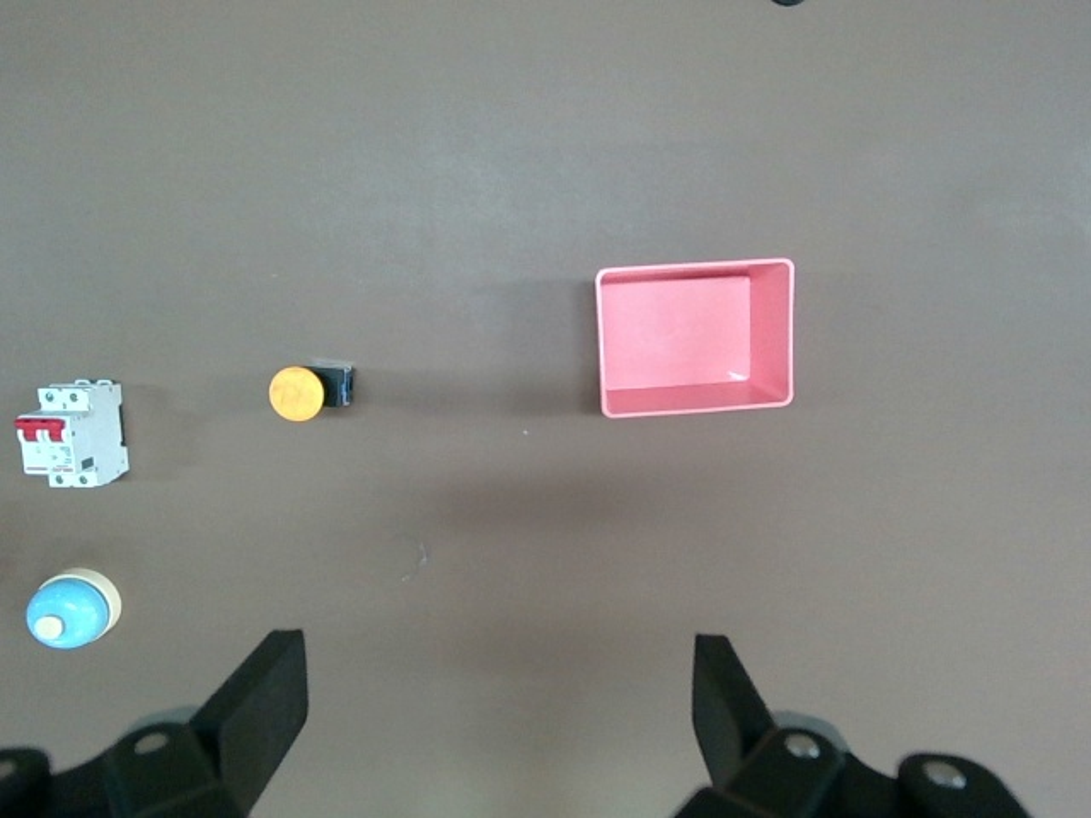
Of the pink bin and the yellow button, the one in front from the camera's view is the yellow button.
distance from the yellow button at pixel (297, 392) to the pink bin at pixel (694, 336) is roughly 31.5cm
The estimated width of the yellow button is 3.7cm.
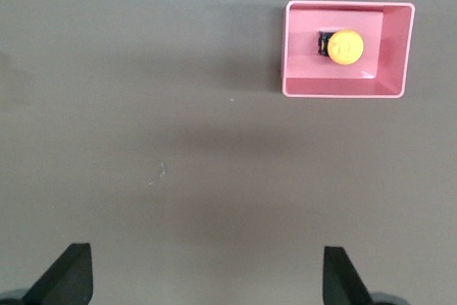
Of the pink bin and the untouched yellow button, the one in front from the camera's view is the untouched yellow button.
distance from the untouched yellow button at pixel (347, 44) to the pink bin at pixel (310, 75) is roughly 9.9cm
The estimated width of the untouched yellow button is 4.0cm.
